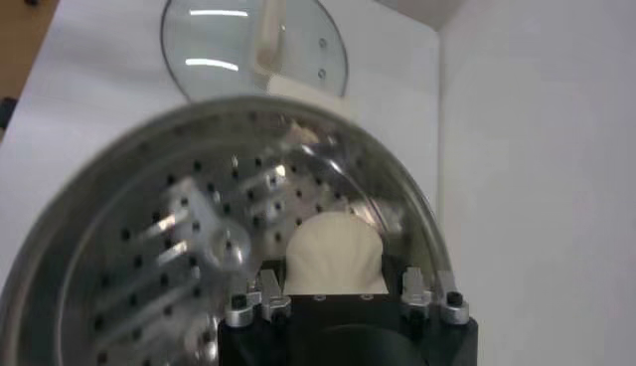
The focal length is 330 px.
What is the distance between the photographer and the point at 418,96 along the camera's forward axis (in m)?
0.59

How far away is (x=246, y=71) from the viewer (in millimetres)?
481

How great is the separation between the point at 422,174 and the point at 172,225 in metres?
0.42

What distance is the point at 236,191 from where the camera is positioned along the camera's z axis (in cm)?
29.4

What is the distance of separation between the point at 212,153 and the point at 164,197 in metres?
0.06

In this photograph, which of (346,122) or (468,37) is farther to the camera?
(468,37)

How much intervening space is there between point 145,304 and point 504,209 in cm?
44.0

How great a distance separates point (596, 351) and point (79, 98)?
2.095ft

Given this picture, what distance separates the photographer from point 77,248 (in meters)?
0.23

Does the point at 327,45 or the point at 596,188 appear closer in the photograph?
the point at 596,188

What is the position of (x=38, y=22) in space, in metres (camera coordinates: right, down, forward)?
(-0.937, -0.552, 1.078)

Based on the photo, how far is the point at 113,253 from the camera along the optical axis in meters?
0.25

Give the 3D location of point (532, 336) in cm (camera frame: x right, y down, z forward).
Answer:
(24.9, 17.3, 38.1)

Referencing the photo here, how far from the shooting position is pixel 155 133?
0.22 metres

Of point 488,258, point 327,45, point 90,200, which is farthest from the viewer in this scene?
point 327,45

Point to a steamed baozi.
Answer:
(333, 257)

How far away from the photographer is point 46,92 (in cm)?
39.0

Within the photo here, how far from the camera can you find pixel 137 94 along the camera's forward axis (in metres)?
0.42
